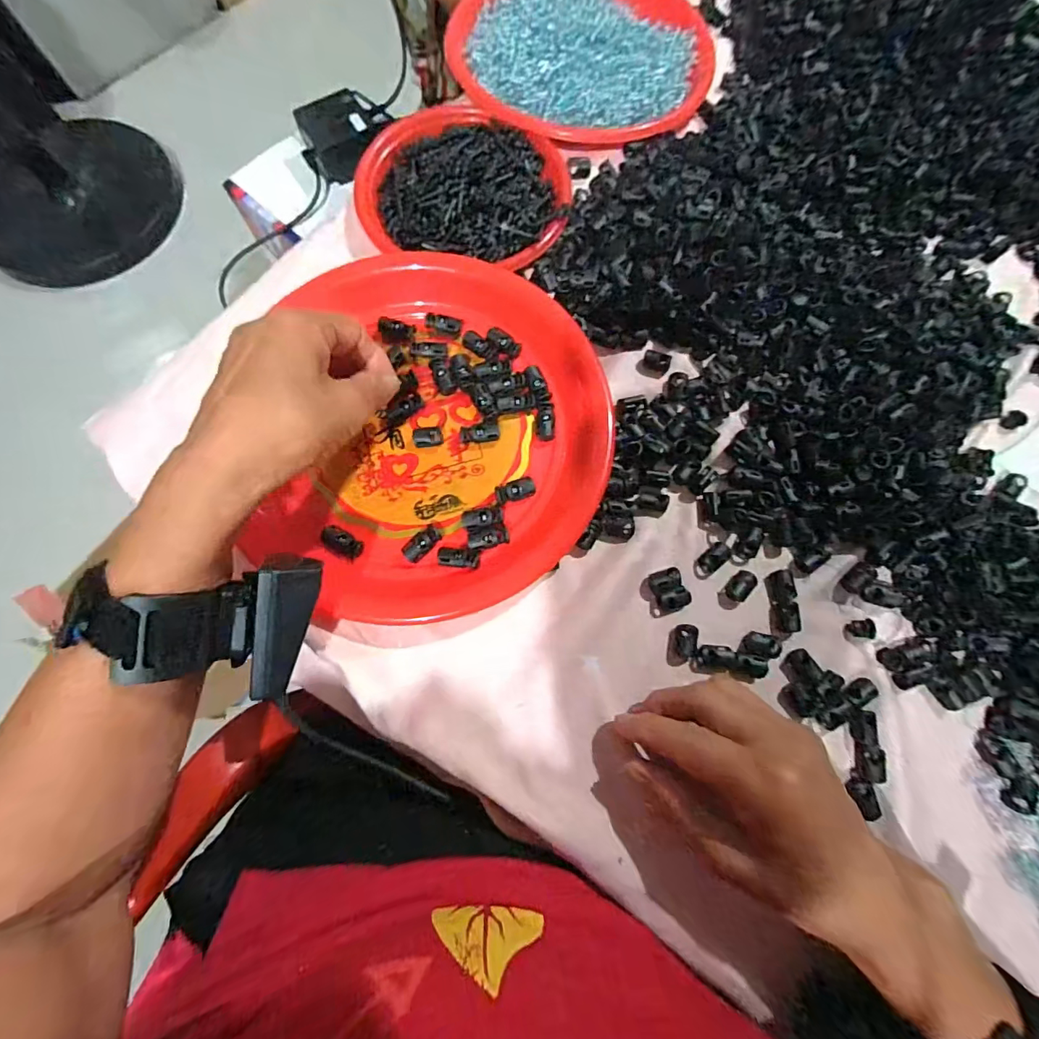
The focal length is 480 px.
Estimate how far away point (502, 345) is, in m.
0.347
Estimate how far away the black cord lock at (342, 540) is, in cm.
31.1
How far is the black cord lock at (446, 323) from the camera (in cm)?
35.4
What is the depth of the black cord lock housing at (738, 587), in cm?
31.1
